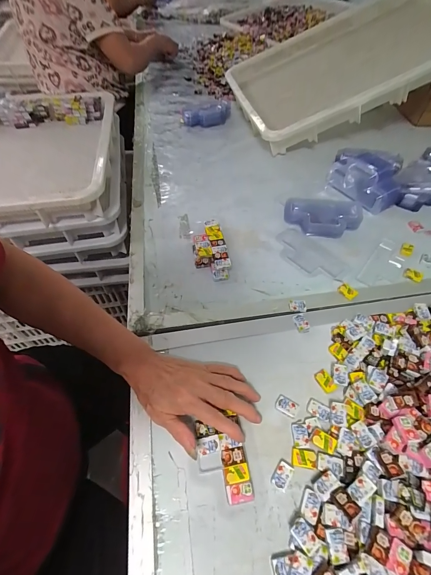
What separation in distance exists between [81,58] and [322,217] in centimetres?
88.5

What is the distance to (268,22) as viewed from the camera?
1.156m

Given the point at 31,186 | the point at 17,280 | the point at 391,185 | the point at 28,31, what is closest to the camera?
the point at 17,280

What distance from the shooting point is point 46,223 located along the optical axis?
1.807 ft

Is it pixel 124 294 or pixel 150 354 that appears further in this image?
pixel 124 294

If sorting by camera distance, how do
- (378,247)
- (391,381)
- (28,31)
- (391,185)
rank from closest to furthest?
(391,381)
(378,247)
(391,185)
(28,31)

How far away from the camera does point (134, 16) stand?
1.432 meters

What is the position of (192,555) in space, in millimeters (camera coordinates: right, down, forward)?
(-22, 258, 281)

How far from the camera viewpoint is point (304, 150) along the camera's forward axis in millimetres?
750

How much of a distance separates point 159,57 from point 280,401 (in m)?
1.238

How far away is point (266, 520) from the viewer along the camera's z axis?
30.0cm

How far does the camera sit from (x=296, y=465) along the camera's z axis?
32.2cm

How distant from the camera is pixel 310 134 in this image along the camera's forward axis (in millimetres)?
680

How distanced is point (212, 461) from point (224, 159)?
65.0 centimetres

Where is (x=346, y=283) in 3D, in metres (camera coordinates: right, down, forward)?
(0.214, -0.007, 0.477)

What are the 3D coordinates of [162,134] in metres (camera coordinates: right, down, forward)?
(-0.143, -0.412, 0.786)

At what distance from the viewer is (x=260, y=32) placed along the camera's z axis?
1.161 metres

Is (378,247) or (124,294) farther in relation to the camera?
(124,294)

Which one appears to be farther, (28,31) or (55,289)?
(28,31)

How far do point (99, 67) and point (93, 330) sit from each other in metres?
0.965

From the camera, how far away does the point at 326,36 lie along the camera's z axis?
827 mm

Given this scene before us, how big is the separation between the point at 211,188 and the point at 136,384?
46.2 centimetres

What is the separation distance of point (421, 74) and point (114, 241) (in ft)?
2.437
